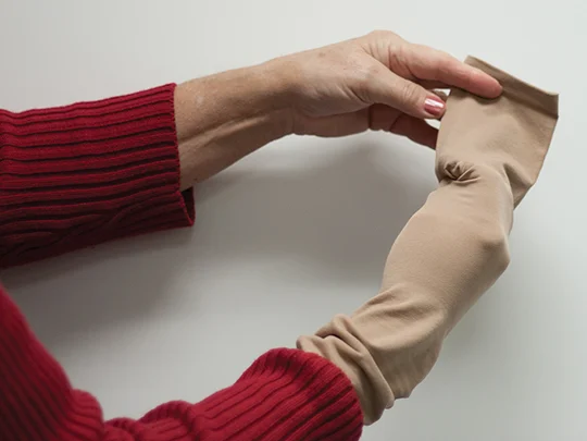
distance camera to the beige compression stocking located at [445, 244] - 755 mm
